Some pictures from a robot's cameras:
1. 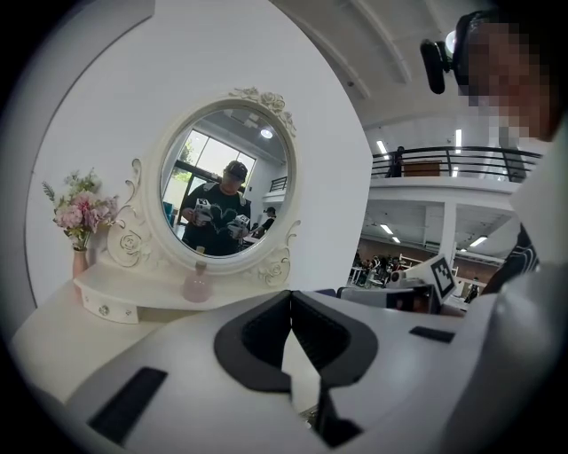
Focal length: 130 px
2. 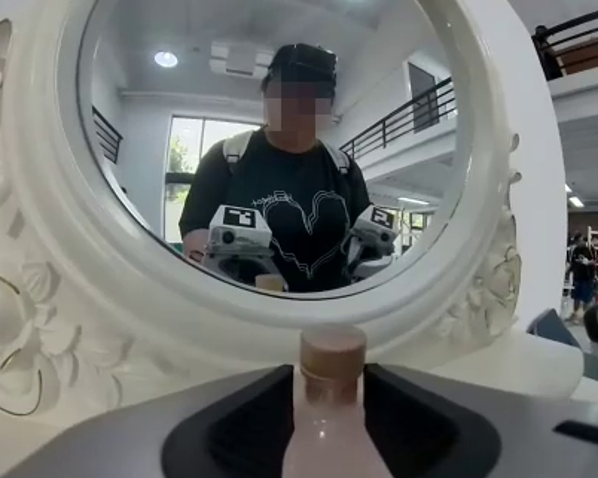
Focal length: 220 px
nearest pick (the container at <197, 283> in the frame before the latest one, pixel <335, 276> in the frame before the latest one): container at <197, 283> in the frame before the latest one
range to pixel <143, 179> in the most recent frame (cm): 474.0
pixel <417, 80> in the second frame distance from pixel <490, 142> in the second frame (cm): 482.2
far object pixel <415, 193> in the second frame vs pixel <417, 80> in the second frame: pixel <415, 193> in the second frame
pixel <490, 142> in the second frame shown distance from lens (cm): 22.8
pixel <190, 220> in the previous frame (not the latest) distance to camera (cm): 37.2
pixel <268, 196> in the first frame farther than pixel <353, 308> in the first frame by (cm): 45.5
